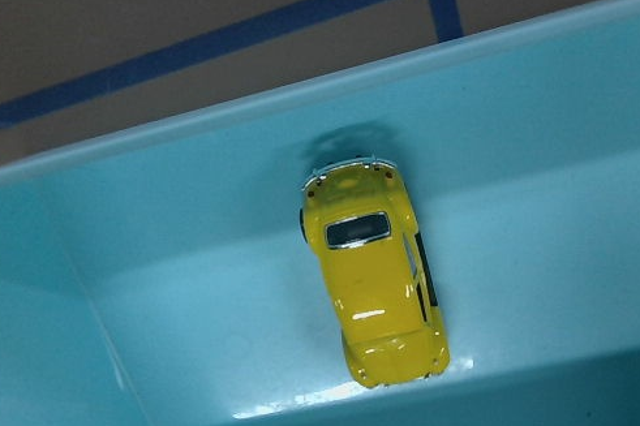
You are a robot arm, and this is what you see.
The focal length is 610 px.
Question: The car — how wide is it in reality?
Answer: 4.3 cm

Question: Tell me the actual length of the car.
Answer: 10.2 cm

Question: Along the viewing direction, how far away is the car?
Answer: 23.4 cm

